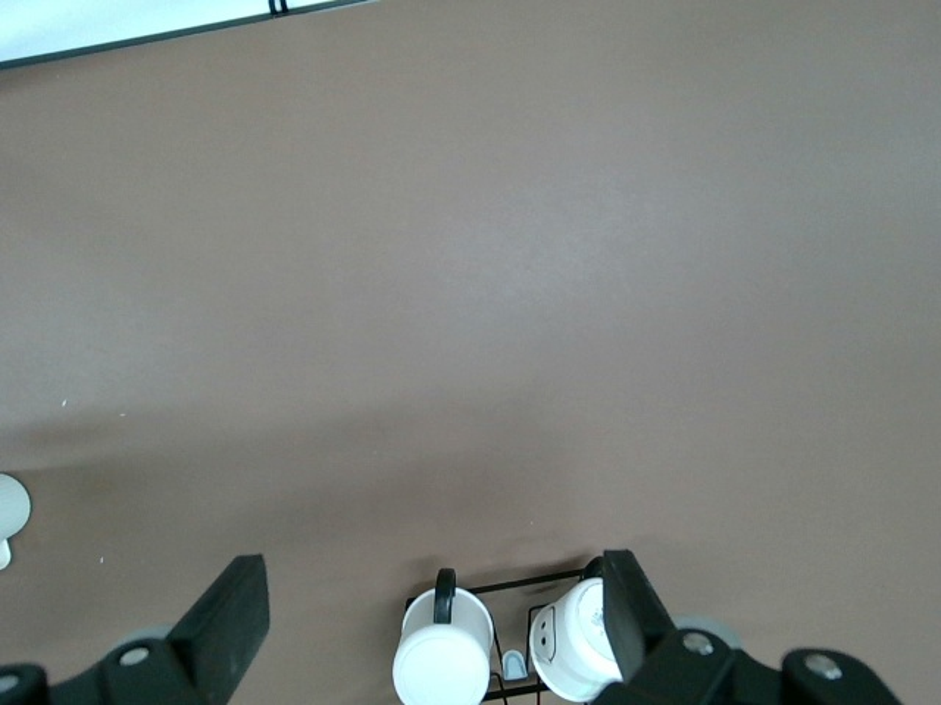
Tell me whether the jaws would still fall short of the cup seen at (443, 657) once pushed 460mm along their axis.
nope

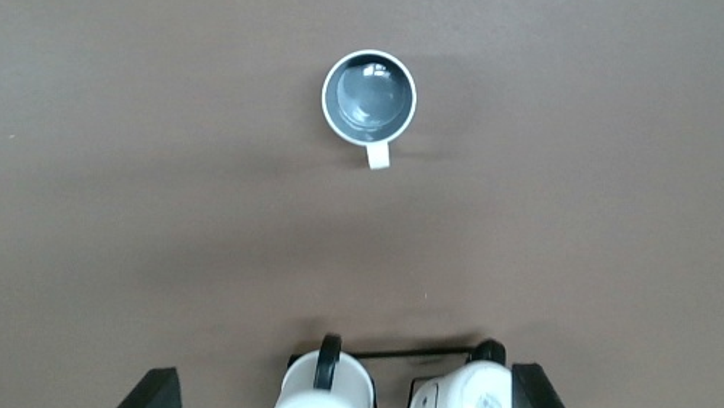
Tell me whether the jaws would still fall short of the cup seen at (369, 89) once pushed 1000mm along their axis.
nope

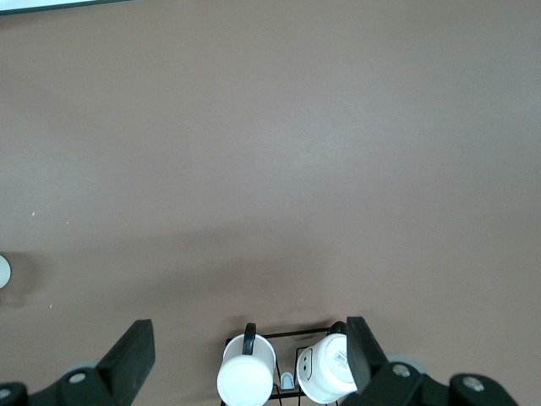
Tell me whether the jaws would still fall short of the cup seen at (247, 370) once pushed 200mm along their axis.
yep

